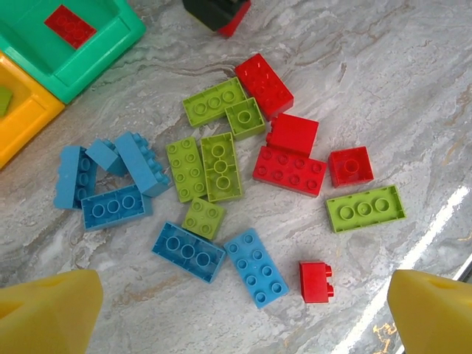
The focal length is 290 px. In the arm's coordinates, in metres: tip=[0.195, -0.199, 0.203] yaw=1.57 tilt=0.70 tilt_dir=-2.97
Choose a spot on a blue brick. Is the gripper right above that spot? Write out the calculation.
Blue brick: at (264, 283)
Spot straight below the gripper: (270, 263)
Gap right in the image ~ -0.006 m
Gap up in the image ~ -0.017 m
Image right, in the arm's axes = (cos(yaw), sin(yaw)) = (cos(1.57), sin(1.57)) = (0.001, 1.000)
Image up, in the arm's axes = (-sin(yaw), cos(yaw)) = (-1.000, 0.001)
Move = gap right * image right + gap up * image up = -0.006 * (0.001, 1.000) + (-0.017) * (-1.000, 0.001) = (0.017, -0.006) m
Target = tip + move = (0.195, -0.199) + (0.017, -0.006) = (0.212, -0.205) m
Length of the move = sqrt(0.017**2 + (-0.006)**2) = 0.018 m
Lined up (within 0.02 m)? 0.018 < 0.02, so yes
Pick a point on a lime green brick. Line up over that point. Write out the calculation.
Lime green brick: at (374, 206)
Spot straight below the gripper: (270, 263)
Gap right in the image ~ 0.095 m
Gap up in the image ~ 0.050 m
Image right, in the arm's axes = (cos(yaw), sin(yaw)) = (cos(1.57), sin(1.57)) = (0.001, 1.000)
Image up, in the arm's axes = (-sin(yaw), cos(yaw)) = (-1.000, 0.001)
Move = gap right * image right + gap up * image up = 0.095 * (0.001, 1.000) + 0.050 * (-1.000, 0.001) = (-0.050, 0.095) m
Target = tip + move = (0.195, -0.199) + (-0.050, 0.095) = (0.145, -0.104) m
Length of the move = sqrt((-0.050)**2 + 0.095**2) = 0.107 m
Lined up before moving (within 0.02 m)? 0.107 >= 0.02, so no
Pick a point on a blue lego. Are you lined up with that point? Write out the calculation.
Blue lego: at (77, 169)
Spot straight below the gripper: (270, 263)
Gap right in the image ~ -0.189 m
Gap up in the image ~ 0.089 m
Image right, in the arm's axes = (cos(yaw), sin(yaw)) = (cos(1.57), sin(1.57)) = (0.001, 1.000)
Image up, in the arm's axes = (-sin(yaw), cos(yaw)) = (-1.000, 0.001)
Move = gap right * image right + gap up * image up = -0.189 * (0.001, 1.000) + 0.089 * (-1.000, 0.001) = (-0.089, -0.189) m
Target = tip + move = (0.195, -0.199) + (-0.089, -0.189) = (0.106, -0.388) m
Length of the move = sqrt((-0.089)**2 + (-0.189)**2) = 0.209 m
Lined up (within 0.02 m)? 0.209 >= 0.02, so no
